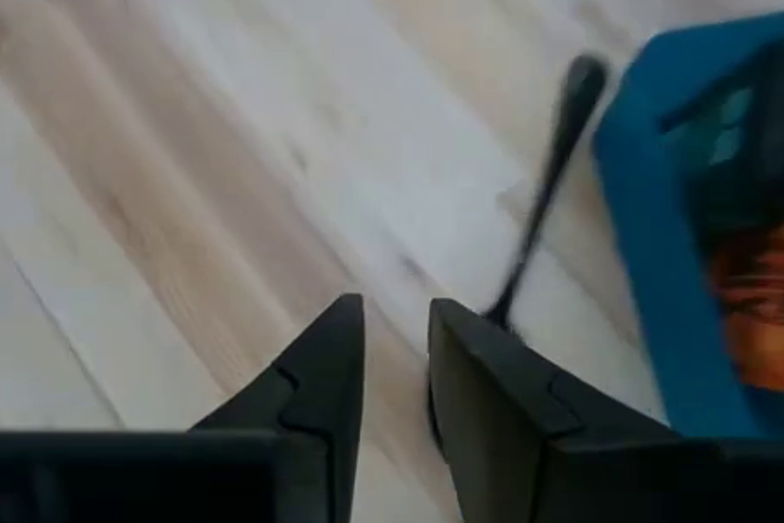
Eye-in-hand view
[request] how far left right up down to get on the thin dark utensil handle at (585, 77)
Answer in inches.
[reply] Right 4.2 inches, up 1.1 inches
[request] What's the along-axis gap between the gripper tips and the thin dark utensil handle at (585, 77) (inches)?
[reply] 7.4 inches
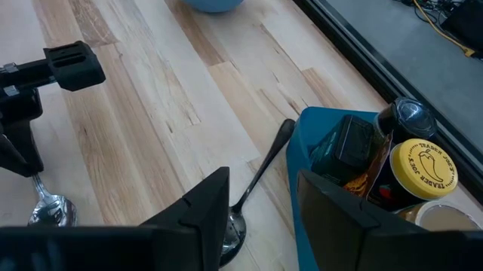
[request] how far left right up down to get on the yellow-capped jar at (416, 180)
Answer in inches.
[reply] Right 4.8 inches, down 1.6 inches
[request] What's the along-axis gap between the gripper tips and the black spoon at (235, 233) (inches)?
[reply] 3.4 inches
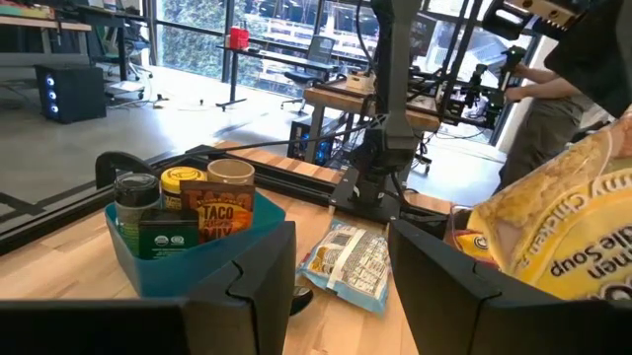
[request] how far left right up down to get on the teal tray at (163, 277)
Answer in inches.
[reply] Left 6.5 inches, down 5.7 inches
[request] What's the along-axis gap between the gripper tips and the packet at (346, 265) (inches)?
[reply] 9.2 inches
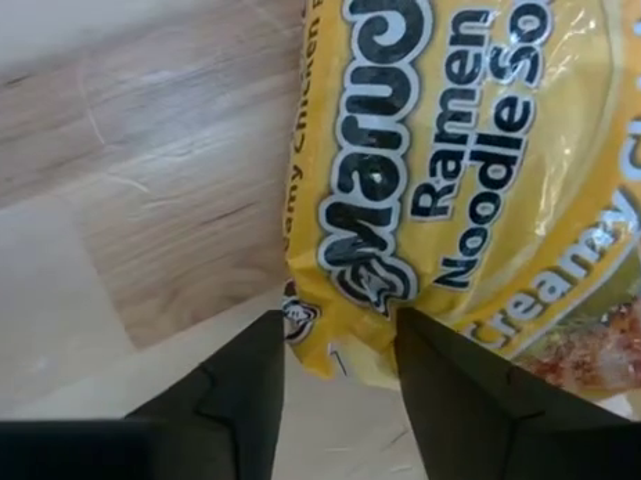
[request] how far left right up down to get on the yellow ramen packet at (515, 188)
Answer in inches.
[reply] Right 1.4 inches, up 1.4 inches
